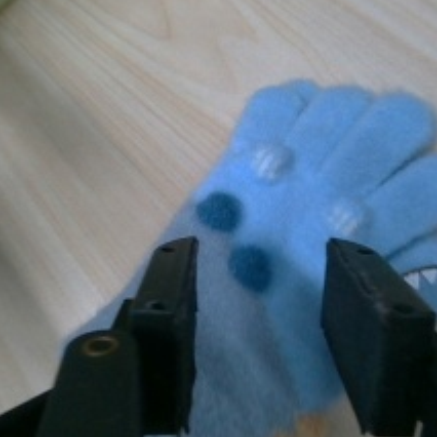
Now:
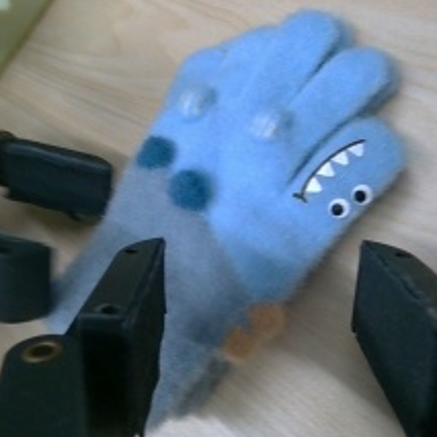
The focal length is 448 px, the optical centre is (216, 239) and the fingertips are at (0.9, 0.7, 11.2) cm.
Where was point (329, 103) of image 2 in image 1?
[411, 213]
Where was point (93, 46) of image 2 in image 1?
[138, 16]
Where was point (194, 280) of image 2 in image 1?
[242, 364]
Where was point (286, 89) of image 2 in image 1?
[368, 178]
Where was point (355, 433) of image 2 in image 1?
out of view
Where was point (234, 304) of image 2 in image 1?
[284, 411]
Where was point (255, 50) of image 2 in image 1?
[342, 119]
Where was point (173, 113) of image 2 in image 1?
[243, 166]
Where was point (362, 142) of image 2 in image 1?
[435, 268]
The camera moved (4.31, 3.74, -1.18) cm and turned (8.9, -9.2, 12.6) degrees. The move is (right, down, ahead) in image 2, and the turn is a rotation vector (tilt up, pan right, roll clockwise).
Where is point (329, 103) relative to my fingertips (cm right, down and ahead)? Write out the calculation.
Same point in image 1: (411, 213)
Lens distortion: small
Without the rotation = (411, 213) rotated by (-8.9, 9.2, -12.6) degrees = (498, 229)
Disparity in x = 498 - 329 = 169 px
Pixels from centre = 498 - 216 = 282 px
Depth = (focal length × move right - pixels from centre × move ahead) / disparity = (448 × 4.31 - 282 × (-1.18)) / 169 = (1930.88 - (-332.76)) / 169 = 2263.64 / 169 = 13.4 cm
Right of the camera = (x - centre x) × depth / focal length = (329 - 216) × 13.4 / 448 = 3.4 cm
Down from the camera = (y - centre y) × depth / focal length = (103 - 239) × 13.4 / 448 = -4.1 cm
Offset = (right, down, depth) - fingertips = (3.4, -4.1, 13.4) - (0.9, 0.7, 11.2) = (2.5, -4.8, 2.2) cm
Between the fingers? no
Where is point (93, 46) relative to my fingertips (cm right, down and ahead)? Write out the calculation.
Same point in image 1: (138, 16)
Lens distortion: small
Without the rotation = (138, 16) rotated by (-8.9, 9.2, -12.6) degrees = (177, 113)
Disparity in x = 177 - 93 = 84 px
Pixels from centre = 177 - 216 = -39 px
Depth = (focal length × move right - pixels from centre × move ahead) / disparity = (448 × 4.31 - (-39) × (-1.18)) / 84 = (1930.88 - 46.02) / 84 = 1884.86 / 84 = 22.4 cm
Right of the camera ≈ -6.2 cm
Down from the camera ≈ -9.8 cm
Offset = (right, down, depth) - fingertips = (-6.2, -9.8, 22.4) - (0.9, 0.7, 11.2) = (-7.1, -10.5, 11.2) cm
Between the fingers? no
